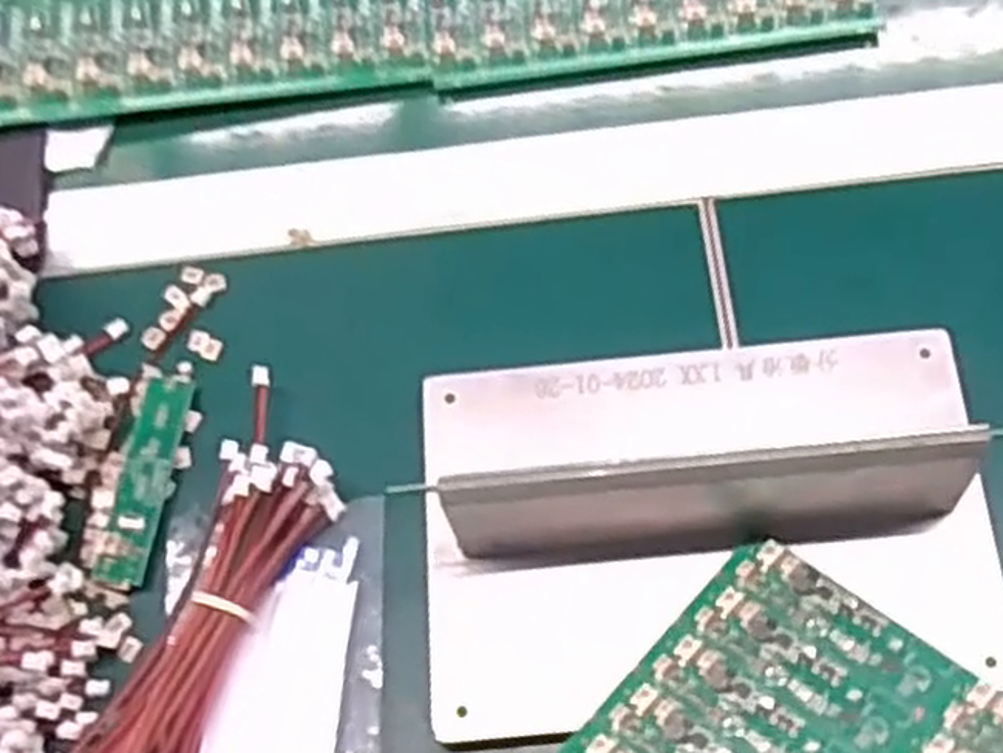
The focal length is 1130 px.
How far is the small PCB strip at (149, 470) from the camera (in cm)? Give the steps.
Edges: (177, 372), (114, 591)
Physical size ≈ 8.7 cm
Size in the image = √((177 − 114)² + (591 − 372)²) = 228 px
Depth = focal length × physical size / size in the image = 1130 × 8.7 / 228 = 43.1 cm
